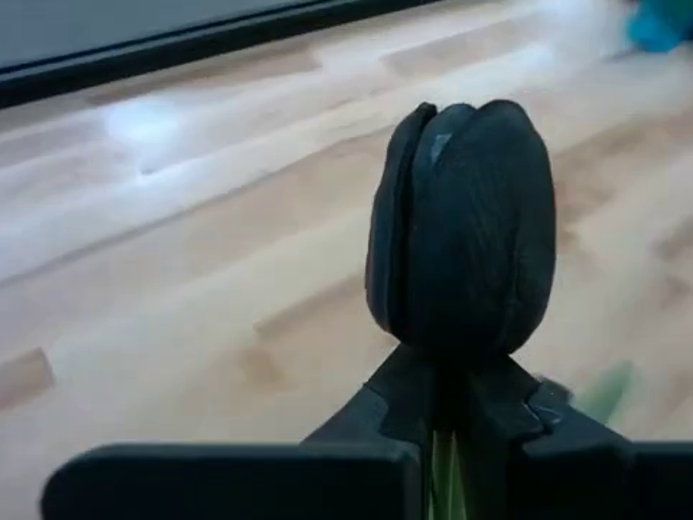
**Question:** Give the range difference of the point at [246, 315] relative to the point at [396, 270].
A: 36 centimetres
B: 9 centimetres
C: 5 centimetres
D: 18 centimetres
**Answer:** D

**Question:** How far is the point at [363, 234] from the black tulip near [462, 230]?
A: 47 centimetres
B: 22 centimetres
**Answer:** B

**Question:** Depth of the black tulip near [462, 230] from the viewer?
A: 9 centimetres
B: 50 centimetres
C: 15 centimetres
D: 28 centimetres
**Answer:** A

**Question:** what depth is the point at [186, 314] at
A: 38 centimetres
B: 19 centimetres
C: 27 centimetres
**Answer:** C

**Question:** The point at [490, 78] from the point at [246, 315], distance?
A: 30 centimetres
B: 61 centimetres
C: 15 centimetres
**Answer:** A

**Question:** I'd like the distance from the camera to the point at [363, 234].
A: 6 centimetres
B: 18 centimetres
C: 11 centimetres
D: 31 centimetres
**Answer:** D

